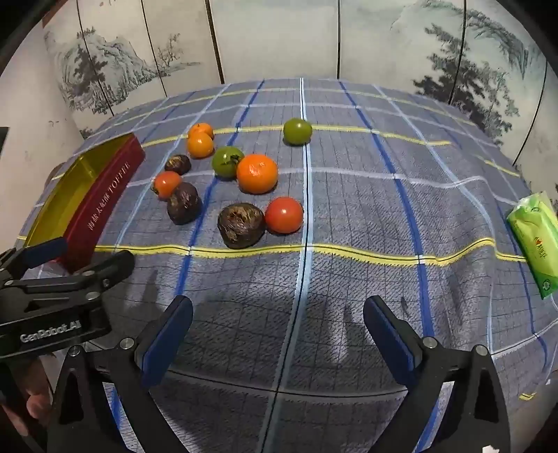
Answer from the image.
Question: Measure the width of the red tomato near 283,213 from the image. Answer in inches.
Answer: Approximately 1.2in

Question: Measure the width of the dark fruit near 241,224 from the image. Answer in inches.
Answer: Approximately 1.5in

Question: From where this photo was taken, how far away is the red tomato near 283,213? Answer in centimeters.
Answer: Approximately 16.8cm

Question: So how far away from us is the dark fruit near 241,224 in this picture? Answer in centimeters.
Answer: Approximately 16.8cm

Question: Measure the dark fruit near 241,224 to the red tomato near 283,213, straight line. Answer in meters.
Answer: Approximately 0.035m

